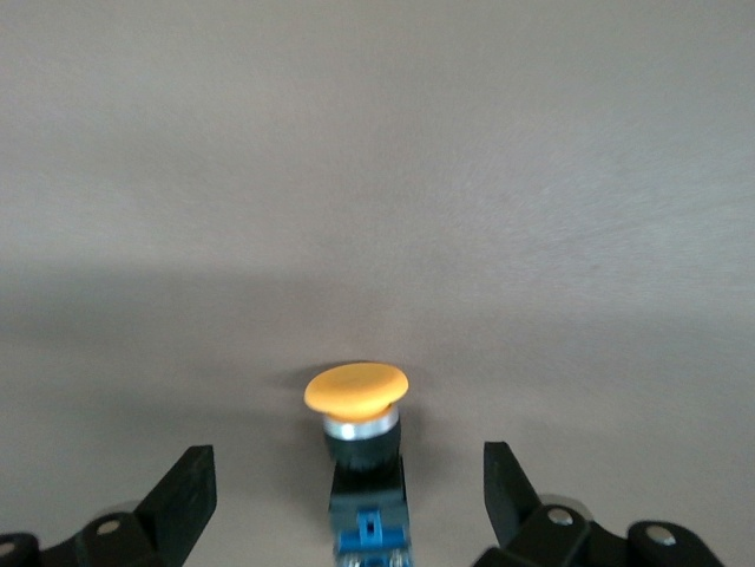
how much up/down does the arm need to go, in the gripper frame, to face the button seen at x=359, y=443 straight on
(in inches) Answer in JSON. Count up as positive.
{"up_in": 0.1}
